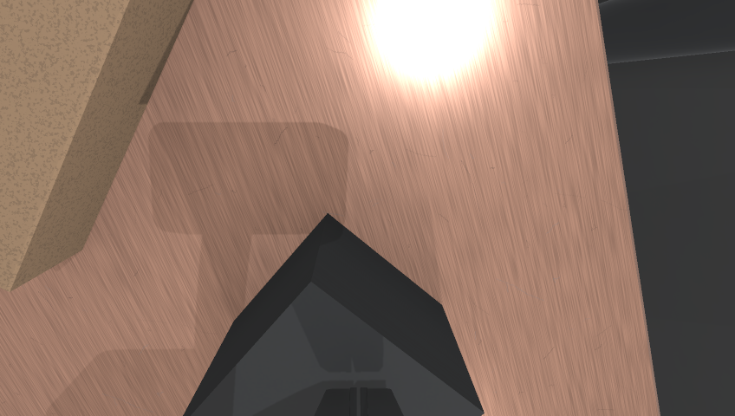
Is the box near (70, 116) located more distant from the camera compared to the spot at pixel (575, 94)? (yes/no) no
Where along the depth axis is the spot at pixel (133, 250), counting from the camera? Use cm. about 16.5 centimetres
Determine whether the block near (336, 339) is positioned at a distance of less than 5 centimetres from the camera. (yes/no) no
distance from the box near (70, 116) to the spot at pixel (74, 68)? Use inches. about 0.5 inches
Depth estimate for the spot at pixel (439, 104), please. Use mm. about 152 millimetres
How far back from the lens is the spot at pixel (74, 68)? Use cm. about 11.2 centimetres
